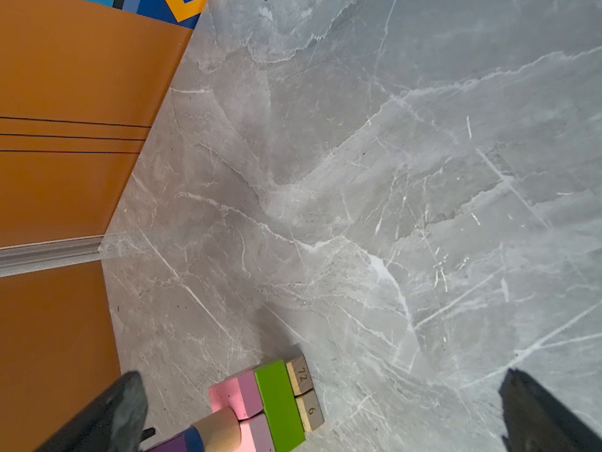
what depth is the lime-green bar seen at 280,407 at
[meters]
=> 0.307
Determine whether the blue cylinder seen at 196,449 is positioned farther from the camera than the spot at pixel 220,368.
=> no
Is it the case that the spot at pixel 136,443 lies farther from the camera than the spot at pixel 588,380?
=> no
